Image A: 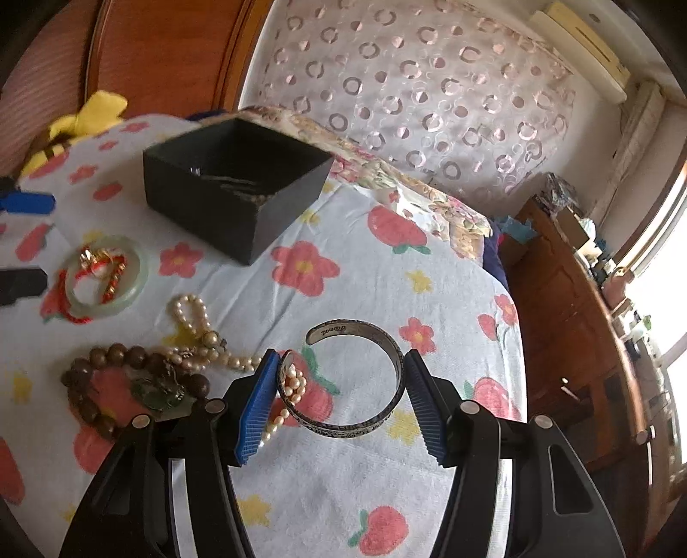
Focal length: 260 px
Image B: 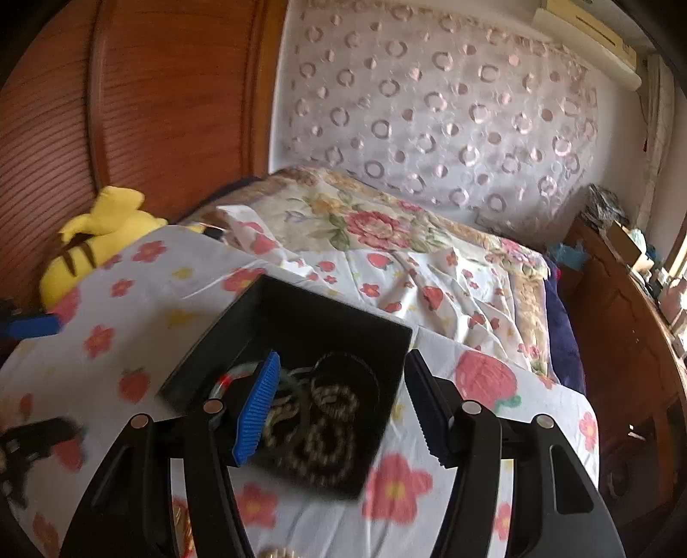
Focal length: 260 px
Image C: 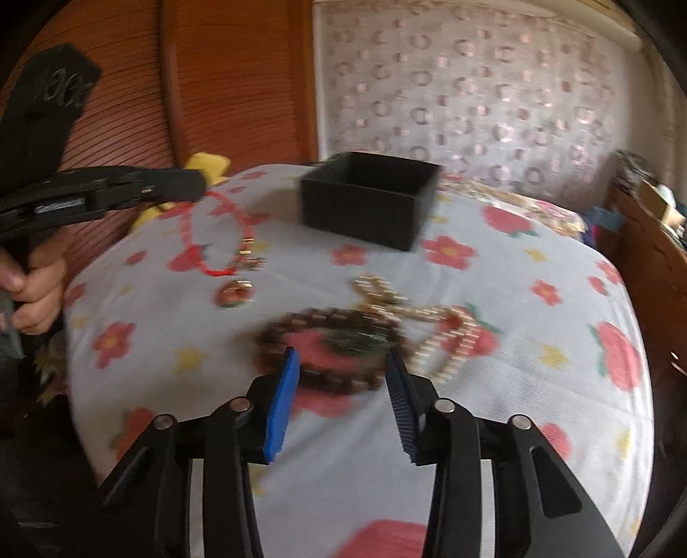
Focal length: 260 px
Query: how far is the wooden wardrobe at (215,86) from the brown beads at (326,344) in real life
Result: approximately 1.066 metres
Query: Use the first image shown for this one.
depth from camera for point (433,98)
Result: approximately 1.420 metres
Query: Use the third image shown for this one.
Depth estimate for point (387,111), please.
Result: approximately 1.748 metres
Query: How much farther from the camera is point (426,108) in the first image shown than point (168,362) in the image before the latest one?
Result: 1.302 metres
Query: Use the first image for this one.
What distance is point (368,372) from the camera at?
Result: approximately 0.172 metres
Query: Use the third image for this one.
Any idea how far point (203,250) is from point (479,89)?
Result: approximately 2.058 metres
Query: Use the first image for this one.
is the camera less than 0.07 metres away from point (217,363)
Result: nope
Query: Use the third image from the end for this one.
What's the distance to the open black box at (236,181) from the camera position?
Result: approximately 0.242 metres
